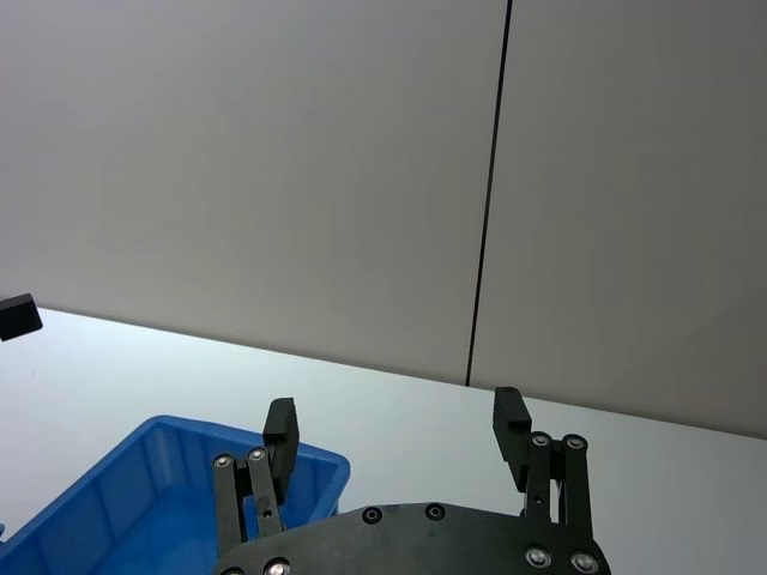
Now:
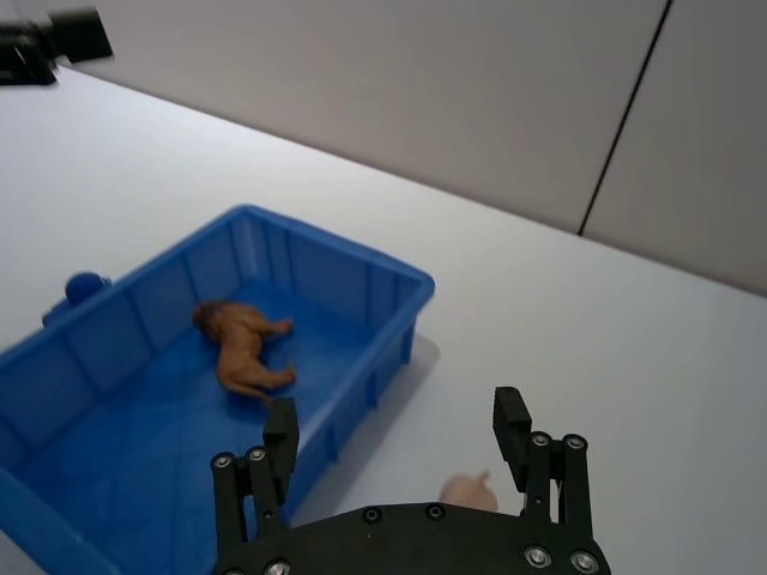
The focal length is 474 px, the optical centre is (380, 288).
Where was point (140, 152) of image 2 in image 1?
[31, 370]
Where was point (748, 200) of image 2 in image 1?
[583, 338]
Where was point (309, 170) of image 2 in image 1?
[213, 363]
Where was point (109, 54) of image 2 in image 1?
[38, 327]
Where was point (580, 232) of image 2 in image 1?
[467, 383]
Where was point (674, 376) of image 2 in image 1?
hidden
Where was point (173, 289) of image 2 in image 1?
[84, 522]
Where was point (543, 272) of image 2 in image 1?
[443, 425]
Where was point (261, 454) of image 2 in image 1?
on the gripper
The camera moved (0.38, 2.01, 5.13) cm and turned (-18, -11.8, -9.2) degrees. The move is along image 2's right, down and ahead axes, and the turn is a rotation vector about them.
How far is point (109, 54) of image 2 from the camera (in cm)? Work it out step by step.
In image 1: (38, 327)
Lens distortion: small
With the camera's turn undone = (38, 327) rotated by (18, 11.8, 9.2) degrees = (169, 136)
Disparity in y = 136 - 54 = 82 px
Pixels from centre = 136 - 288 = -152 px
Depth = (focal length × move down - pixels from centre × move ahead) / disparity = (474 × 2.01 - (-152) × 5.13) / 82 = (952.74 - (-779.76)) / 82 = 1732.5 / 82 = 21.1 cm
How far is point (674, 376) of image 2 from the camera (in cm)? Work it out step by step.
In image 1: hidden, so can't triangulate
Depth ≈ 36.1 cm
